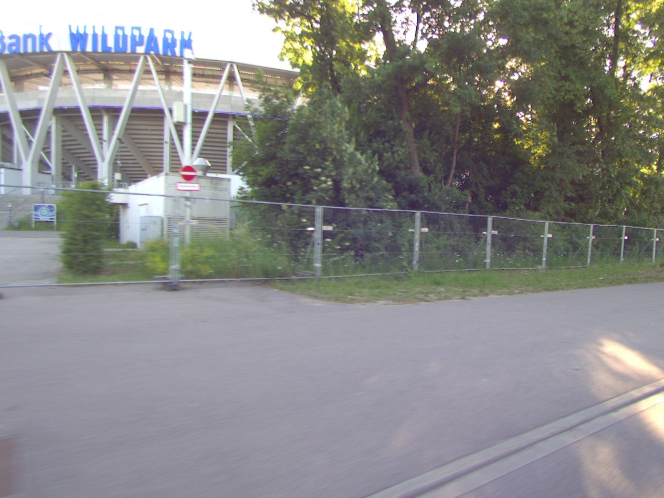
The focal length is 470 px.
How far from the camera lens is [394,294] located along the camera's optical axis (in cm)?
1064

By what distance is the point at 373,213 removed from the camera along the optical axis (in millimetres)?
14636

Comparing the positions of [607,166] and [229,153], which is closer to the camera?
[229,153]

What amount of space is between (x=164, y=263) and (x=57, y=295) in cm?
251

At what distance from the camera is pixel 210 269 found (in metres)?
11.4

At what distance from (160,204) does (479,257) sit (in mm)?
12434

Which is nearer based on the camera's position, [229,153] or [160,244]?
[160,244]

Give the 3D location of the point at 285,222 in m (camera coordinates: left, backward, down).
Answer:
(1.35, -13.87, -0.74)

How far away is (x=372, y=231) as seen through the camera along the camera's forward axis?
54.0ft

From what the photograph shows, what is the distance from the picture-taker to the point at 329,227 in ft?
40.3

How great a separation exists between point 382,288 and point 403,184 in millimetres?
8528

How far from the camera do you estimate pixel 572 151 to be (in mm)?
22379

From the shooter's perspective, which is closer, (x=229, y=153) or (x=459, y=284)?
(x=459, y=284)

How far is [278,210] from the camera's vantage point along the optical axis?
14236 mm

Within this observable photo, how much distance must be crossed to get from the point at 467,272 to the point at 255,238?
22.1 feet

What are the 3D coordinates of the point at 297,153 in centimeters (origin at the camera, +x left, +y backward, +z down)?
(100, -1387, -268)

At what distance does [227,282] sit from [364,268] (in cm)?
379

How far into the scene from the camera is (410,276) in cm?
1358

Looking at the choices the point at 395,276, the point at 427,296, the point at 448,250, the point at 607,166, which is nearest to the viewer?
the point at 427,296

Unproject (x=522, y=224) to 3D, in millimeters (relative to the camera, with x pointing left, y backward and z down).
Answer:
(-8545, -20686, -1076)

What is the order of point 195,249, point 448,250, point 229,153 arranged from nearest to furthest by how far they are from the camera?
point 195,249, point 229,153, point 448,250

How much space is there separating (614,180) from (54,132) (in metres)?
71.7

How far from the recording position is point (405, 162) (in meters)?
16.9
